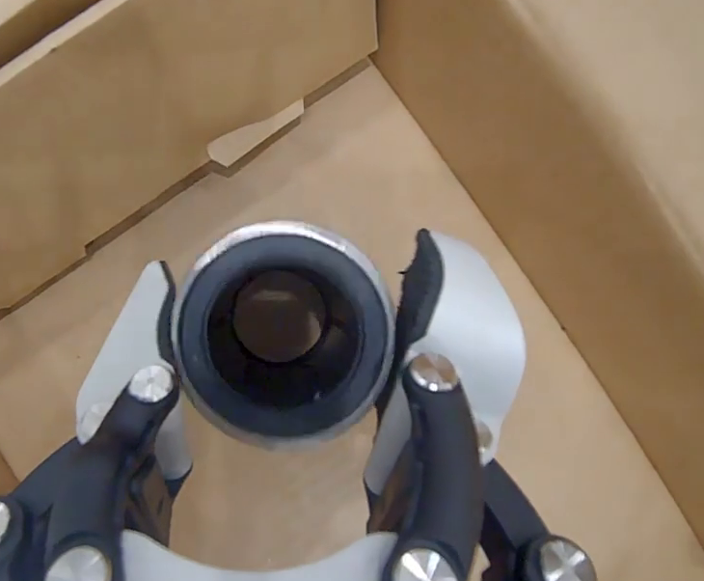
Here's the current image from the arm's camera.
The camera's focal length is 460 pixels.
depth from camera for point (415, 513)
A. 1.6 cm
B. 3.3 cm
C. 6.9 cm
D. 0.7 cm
C
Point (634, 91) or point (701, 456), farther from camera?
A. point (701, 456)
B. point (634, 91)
A
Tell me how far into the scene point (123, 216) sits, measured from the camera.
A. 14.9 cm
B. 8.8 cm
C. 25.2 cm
A
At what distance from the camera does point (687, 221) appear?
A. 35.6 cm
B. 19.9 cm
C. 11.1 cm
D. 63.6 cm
C
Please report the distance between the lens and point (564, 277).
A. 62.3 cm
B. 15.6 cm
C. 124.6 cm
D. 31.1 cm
B
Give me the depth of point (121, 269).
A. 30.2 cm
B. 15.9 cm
B
